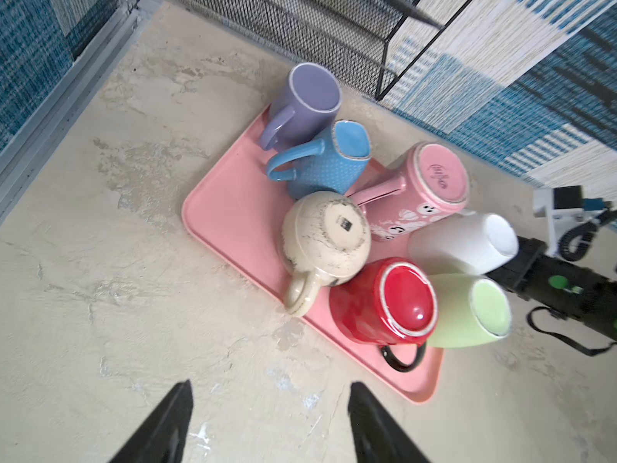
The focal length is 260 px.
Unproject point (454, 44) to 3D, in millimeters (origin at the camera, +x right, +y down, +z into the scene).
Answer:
(226, -277, 439)

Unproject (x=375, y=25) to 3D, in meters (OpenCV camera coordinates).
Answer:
(0.099, -0.297, 0.409)

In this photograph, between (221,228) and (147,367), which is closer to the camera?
(147,367)

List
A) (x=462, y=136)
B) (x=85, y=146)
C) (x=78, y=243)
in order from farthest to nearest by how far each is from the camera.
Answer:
(x=462, y=136) → (x=85, y=146) → (x=78, y=243)

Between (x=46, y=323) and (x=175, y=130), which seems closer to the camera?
(x=46, y=323)

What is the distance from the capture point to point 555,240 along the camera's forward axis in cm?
38.7

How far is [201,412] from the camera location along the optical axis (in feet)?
0.815

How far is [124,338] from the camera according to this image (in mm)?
236

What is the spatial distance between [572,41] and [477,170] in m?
0.203

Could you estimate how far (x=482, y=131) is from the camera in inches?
22.31

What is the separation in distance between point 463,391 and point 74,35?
0.715 m

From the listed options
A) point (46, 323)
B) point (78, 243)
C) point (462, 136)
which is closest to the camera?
point (46, 323)

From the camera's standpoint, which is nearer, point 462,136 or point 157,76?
point 157,76

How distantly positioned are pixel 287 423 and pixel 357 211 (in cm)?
22.4

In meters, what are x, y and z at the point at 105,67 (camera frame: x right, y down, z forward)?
(-0.285, -0.217, 0.320)

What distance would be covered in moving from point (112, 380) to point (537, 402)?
0.563 meters

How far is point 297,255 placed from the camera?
0.905ft

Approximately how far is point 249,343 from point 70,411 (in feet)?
0.550

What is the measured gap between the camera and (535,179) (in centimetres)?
65.7

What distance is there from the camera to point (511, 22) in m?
0.410

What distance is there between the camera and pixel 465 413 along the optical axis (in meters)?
0.377

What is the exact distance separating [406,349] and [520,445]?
199 millimetres

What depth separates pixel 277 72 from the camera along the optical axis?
42.8 centimetres
